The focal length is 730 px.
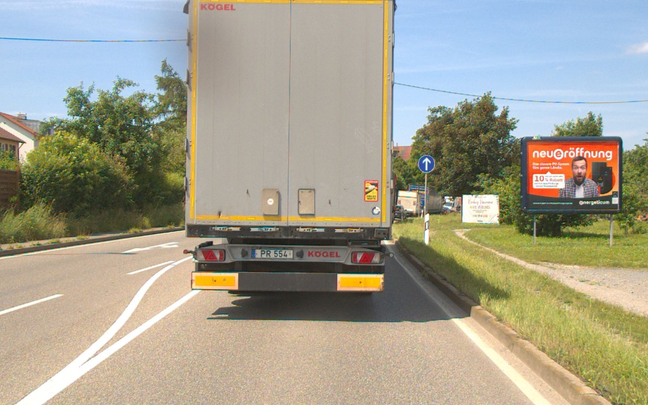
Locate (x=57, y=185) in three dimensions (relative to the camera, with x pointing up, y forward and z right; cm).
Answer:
(53, 2385, -875)

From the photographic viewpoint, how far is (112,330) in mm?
8257

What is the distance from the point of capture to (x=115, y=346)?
7.39 metres

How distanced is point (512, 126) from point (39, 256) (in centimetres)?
3976

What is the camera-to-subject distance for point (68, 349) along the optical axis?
24.0ft

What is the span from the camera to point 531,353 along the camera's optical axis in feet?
22.1

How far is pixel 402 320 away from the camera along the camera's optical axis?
915cm

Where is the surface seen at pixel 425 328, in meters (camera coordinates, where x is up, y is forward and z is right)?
(-1.42, 8.57, 1.20)

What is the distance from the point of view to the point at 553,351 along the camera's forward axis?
6456 mm

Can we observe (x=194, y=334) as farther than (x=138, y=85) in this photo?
No

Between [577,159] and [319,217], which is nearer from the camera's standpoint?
[319,217]

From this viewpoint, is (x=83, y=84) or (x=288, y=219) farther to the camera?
(x=83, y=84)

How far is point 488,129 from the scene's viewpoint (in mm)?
51022

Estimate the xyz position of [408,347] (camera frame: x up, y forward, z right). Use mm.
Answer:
(-1440, 7575, 880)

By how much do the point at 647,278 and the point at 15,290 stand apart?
14867mm

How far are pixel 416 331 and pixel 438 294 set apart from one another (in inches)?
133

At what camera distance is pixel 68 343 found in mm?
7470

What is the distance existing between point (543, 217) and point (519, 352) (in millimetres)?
27562

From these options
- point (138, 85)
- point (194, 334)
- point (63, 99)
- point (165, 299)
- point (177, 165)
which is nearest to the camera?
point (194, 334)

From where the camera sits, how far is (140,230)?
26785 millimetres

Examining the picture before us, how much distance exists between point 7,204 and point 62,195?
93.2 inches

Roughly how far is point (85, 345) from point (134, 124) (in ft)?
90.1

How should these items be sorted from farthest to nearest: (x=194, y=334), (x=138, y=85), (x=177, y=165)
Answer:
(x=177, y=165) > (x=138, y=85) > (x=194, y=334)
